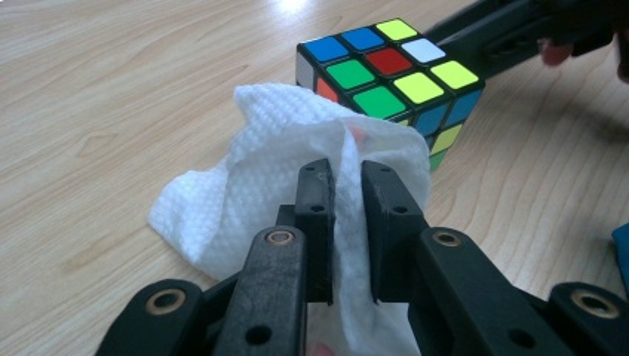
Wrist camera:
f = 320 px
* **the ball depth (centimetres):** No ball visible.
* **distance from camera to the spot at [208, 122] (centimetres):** 18.2
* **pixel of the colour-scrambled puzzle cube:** [386, 76]
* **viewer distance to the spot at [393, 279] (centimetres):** 7.4
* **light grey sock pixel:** Light grey sock not visible.
